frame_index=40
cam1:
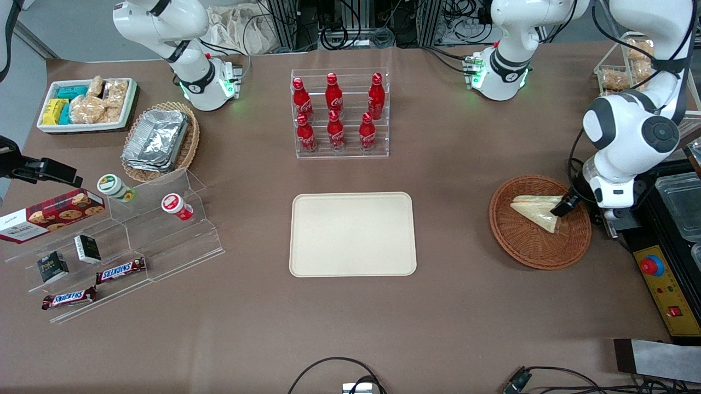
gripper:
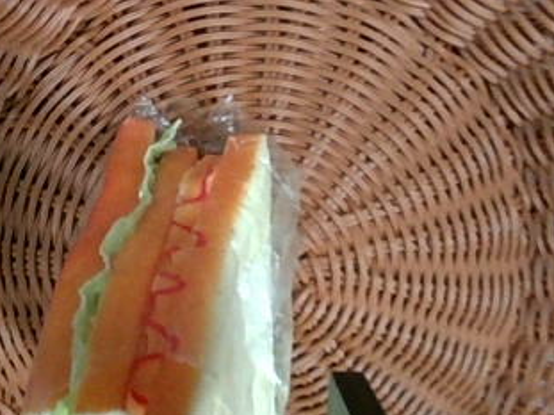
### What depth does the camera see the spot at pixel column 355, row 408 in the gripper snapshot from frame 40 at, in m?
0.135 m.

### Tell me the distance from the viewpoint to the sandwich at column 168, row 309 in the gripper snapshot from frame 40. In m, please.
0.166 m.

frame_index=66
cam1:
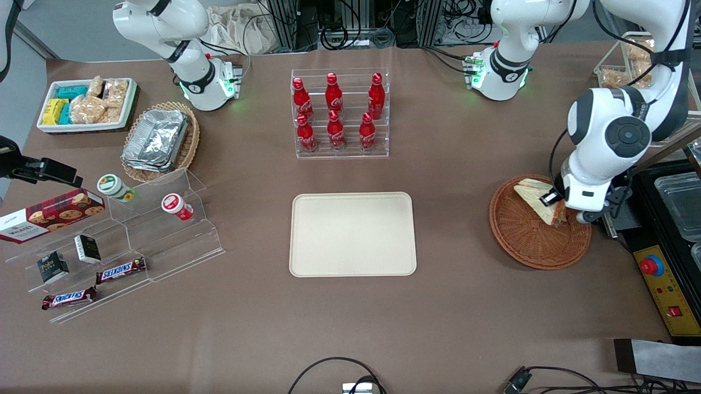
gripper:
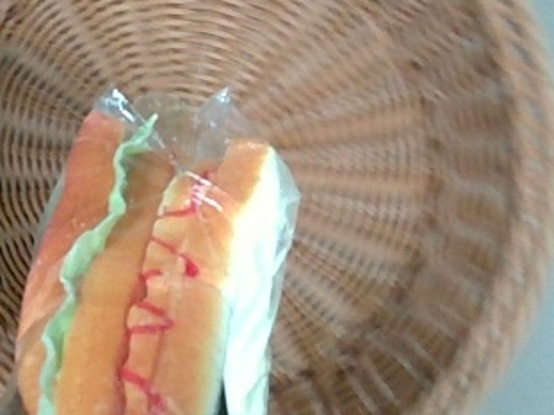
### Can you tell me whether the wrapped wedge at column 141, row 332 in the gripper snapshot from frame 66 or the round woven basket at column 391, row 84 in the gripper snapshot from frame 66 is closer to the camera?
The wrapped wedge.

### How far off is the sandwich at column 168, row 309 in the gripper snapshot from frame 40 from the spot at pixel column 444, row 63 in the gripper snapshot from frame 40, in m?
0.149 m.

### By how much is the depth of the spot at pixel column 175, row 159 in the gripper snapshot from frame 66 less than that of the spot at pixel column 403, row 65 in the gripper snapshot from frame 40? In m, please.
0.082 m.

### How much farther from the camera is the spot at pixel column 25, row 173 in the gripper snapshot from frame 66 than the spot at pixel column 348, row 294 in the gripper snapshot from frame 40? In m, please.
0.046 m.

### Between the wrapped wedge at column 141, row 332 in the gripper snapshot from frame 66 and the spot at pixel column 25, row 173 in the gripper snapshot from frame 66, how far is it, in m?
0.214 m.

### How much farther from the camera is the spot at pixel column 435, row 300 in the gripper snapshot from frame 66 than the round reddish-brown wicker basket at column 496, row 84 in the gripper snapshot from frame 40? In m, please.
0.042 m.

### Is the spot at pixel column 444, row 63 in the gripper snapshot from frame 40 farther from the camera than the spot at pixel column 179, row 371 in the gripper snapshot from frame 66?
Yep.

